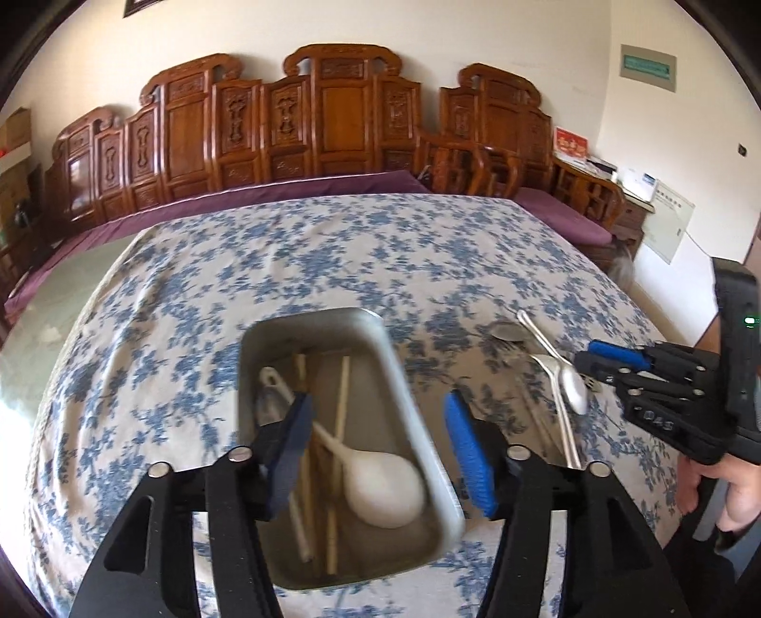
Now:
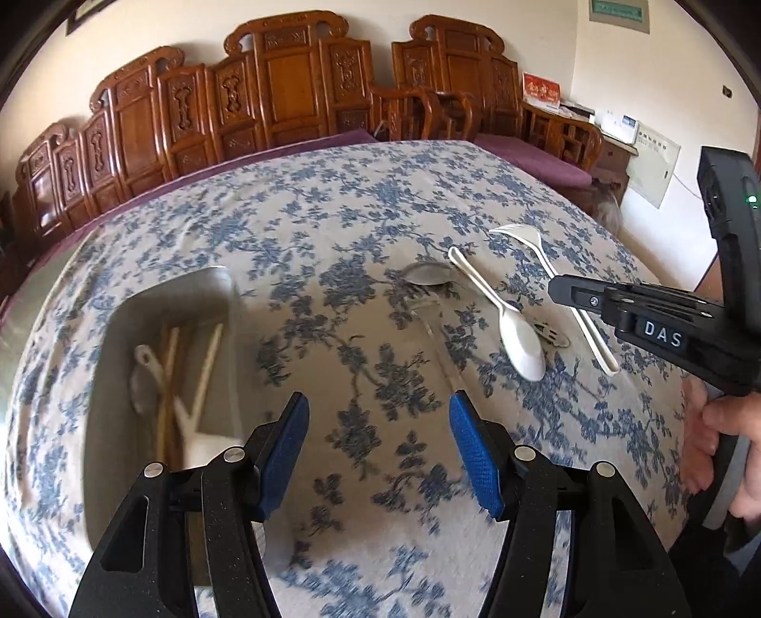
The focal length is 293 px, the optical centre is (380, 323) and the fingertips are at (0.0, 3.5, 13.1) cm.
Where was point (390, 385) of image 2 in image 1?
[492, 414]
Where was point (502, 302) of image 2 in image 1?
[560, 357]
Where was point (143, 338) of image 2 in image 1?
[267, 361]
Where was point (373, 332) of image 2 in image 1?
[475, 374]
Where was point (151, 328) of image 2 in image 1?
[270, 351]
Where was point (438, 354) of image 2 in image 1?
[522, 393]
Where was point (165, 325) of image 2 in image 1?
[294, 351]
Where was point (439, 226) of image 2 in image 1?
[507, 290]
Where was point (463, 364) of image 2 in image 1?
[537, 401]
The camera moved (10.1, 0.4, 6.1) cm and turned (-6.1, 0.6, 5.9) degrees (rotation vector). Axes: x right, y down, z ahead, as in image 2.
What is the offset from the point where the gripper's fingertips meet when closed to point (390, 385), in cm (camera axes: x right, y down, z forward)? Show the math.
In image 1: (492, 414)
Lens distortion: too large to triangulate
Depth ≈ 19.3 cm
Right of the camera = (x - centre x) * depth / focal length = (390 - 380) * 19.3 / 293 = 0.7 cm
Down from the camera = (y - centre y) * depth / focal length = (385 - 323) * 19.3 / 293 = 4.1 cm
Offset = (right, down, depth) - fingertips = (0.7, 4.1, 19.3) - (0.0, 3.5, 13.1) = (0.7, 0.6, 6.2) cm
Would closing now pinch that exact spot? no
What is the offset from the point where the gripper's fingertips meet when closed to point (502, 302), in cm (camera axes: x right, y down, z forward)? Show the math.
In image 1: (560, 357)
Lens distortion: too large to triangulate
Depth ≈ 22.5 cm
Right of the camera ≈ 10.0 cm
Down from the camera ≈ -1.8 cm
Offset = (right, down, depth) - fingertips = (10.0, -1.8, 22.5) - (0.0, 3.5, 13.1) = (10.0, -5.3, 9.4) cm
Would closing now pinch that exact spot? no
